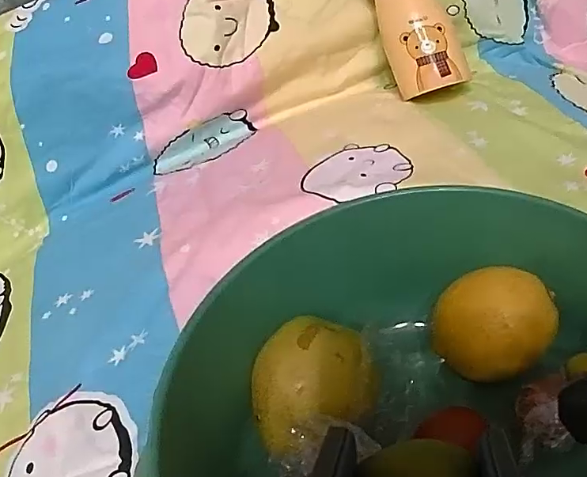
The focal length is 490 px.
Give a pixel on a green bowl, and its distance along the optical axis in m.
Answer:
(230,350), 0.193 m

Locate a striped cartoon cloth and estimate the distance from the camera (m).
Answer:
(48, 183), 0.433 m

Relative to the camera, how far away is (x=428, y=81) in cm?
40.5

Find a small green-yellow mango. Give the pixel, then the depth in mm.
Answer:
[417, 475], 98 mm

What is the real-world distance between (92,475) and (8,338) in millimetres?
155

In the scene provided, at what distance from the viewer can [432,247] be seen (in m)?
0.216

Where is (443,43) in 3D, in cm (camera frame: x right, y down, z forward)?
(12.2, -17.9, 39.6)

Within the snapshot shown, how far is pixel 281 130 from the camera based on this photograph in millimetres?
440

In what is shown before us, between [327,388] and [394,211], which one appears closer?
[327,388]

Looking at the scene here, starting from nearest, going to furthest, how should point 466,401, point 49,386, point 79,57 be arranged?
point 466,401
point 49,386
point 79,57

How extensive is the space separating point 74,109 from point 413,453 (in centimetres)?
43.1

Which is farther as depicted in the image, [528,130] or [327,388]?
[528,130]

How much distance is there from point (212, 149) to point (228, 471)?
13.02 inches

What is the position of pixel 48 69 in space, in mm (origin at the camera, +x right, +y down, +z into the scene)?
(-239, -165, 399)

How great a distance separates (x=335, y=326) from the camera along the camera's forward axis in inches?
7.98

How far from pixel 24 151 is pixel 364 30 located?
34.6 centimetres

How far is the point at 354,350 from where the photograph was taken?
0.633 ft

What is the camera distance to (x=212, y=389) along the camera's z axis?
0.597 feet

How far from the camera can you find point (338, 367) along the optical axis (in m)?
0.183

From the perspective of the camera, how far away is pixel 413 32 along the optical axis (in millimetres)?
400

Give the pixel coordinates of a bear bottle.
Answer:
(420,33)
